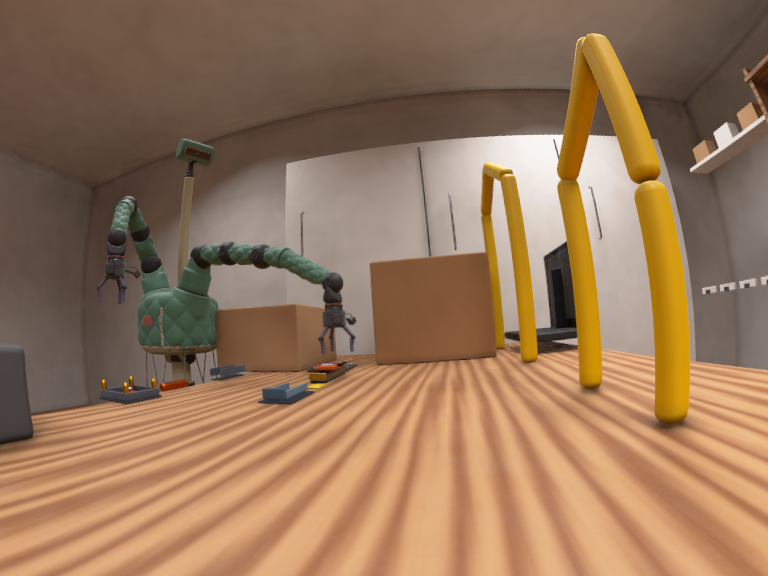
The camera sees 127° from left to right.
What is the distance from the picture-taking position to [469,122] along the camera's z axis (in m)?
2.978

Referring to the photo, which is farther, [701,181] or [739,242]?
[701,181]

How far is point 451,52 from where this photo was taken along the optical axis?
2466 mm

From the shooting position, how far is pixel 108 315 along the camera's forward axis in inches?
137.30

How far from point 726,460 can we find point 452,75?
11.127 ft

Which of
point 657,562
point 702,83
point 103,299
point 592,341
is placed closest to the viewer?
point 657,562

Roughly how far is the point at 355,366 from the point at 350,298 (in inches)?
39.81

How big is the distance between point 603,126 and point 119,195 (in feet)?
19.439

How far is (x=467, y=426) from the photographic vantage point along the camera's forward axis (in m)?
0.525

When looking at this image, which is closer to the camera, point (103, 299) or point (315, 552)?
point (315, 552)

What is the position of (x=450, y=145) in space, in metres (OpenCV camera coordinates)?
(0.513, -1.100, 2.489)

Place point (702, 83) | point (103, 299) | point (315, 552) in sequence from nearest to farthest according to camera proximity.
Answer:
point (315, 552), point (702, 83), point (103, 299)

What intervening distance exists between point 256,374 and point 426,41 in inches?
107.32

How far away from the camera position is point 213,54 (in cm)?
216.1

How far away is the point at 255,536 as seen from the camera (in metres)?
0.225

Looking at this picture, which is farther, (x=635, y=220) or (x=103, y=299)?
(x=103, y=299)

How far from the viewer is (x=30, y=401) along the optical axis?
8.178 ft

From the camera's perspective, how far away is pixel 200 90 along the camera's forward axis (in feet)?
8.437

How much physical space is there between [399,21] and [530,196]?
1.685 meters

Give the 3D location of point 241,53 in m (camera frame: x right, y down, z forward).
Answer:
(-1.174, -1.931, 2.232)

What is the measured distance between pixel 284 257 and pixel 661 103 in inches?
168.88

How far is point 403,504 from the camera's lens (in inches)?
11.31

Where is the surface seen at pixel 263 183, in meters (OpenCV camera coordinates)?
(-1.218, -1.056, 3.253)
